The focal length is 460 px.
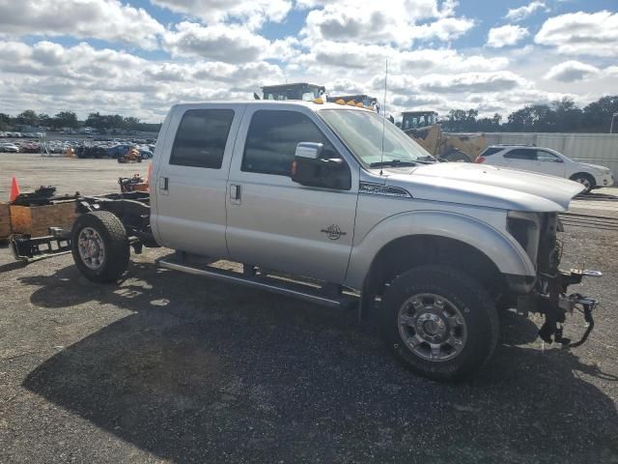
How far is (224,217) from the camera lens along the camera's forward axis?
4547mm

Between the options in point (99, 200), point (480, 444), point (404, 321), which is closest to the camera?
point (480, 444)

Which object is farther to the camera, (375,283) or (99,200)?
(99,200)

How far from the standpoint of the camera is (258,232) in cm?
433

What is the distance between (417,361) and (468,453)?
865 millimetres

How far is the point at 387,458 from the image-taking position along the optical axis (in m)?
2.63

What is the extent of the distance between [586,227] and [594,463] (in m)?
8.36

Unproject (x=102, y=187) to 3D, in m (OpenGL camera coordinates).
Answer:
(-7.41, 1.61, -16.64)

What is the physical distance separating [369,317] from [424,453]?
5.74ft

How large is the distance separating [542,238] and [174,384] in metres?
2.91

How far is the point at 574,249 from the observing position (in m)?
7.68

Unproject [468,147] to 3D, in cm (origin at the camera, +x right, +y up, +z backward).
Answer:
(752, 398, -2180)

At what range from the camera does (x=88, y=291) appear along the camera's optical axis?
5305 millimetres

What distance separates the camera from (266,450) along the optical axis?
2668 millimetres

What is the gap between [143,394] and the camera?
3213mm

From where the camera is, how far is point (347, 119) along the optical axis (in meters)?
4.31

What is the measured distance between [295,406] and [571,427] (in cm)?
175

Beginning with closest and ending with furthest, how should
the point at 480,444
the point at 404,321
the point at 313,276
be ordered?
the point at 480,444
the point at 404,321
the point at 313,276

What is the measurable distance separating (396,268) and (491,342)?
1.04 metres

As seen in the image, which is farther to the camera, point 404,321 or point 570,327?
point 570,327

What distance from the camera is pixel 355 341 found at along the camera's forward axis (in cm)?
416

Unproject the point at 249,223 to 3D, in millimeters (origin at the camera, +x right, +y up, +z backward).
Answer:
(-562, 78, -4383)

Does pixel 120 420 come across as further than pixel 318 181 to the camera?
No
